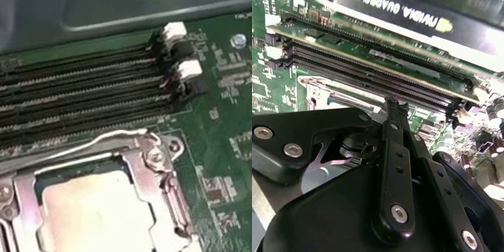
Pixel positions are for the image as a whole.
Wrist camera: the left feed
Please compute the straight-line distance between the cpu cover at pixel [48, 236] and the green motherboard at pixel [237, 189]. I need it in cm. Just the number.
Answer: 9.0
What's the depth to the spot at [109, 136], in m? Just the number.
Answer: 0.207
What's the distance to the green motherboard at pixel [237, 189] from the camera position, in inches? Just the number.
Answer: 8.6
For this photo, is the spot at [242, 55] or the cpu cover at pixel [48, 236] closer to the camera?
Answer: cpu cover at pixel [48, 236]
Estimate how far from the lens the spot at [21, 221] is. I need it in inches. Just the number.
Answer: 7.1
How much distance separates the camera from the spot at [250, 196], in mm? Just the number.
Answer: 220
